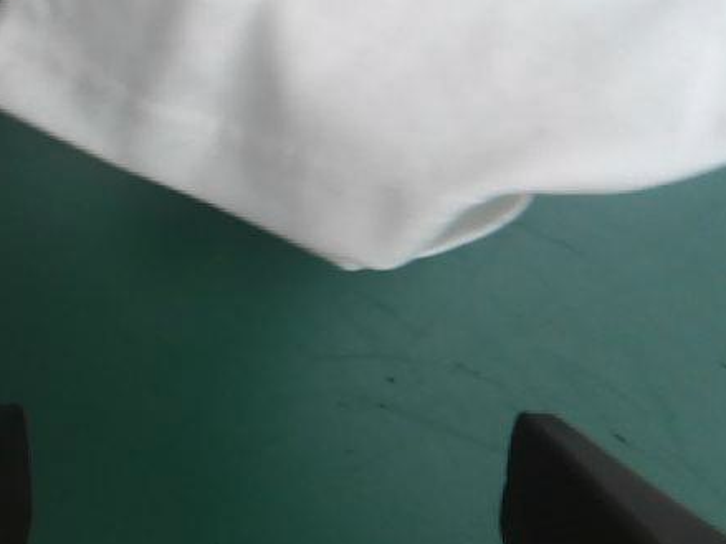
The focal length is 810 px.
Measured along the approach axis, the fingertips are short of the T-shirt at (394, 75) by eleven centimetres.
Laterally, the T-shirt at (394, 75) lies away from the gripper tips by three centimetres right.
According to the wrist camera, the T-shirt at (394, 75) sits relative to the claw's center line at four centimetres up.
